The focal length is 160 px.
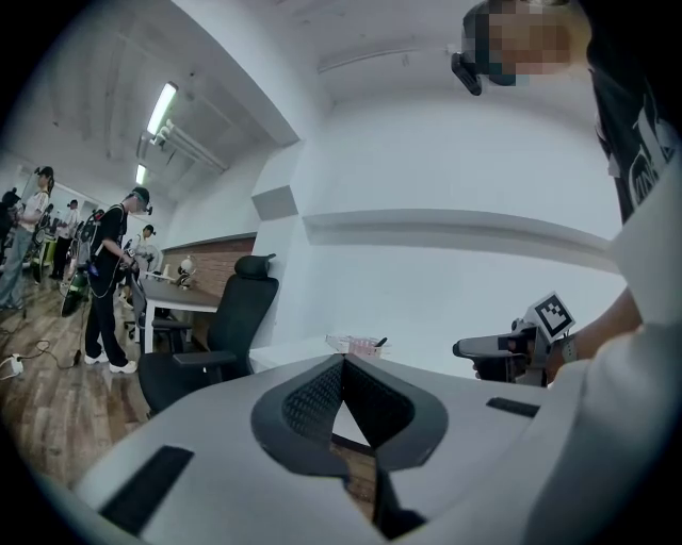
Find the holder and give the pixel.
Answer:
(360, 344)

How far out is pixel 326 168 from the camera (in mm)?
1111

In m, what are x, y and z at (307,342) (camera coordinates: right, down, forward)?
(-0.146, 0.304, 0.661)

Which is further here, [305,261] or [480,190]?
[305,261]

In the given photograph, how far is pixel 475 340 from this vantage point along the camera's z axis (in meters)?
0.195

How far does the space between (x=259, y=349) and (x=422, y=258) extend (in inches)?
35.28

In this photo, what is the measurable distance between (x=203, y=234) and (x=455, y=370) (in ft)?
10.116

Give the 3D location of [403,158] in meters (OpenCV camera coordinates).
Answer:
(0.405, -0.747, 0.877)

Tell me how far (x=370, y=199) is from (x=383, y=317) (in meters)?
0.694

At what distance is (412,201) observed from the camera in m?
0.788

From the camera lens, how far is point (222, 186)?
206.1 centimetres

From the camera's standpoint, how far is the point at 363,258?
3.281ft

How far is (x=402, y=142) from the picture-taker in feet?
2.990

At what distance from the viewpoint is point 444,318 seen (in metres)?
0.748

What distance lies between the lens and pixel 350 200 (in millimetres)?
950

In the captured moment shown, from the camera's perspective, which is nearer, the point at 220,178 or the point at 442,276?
the point at 442,276

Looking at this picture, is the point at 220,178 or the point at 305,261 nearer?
the point at 305,261

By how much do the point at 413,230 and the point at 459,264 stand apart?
1.081 feet
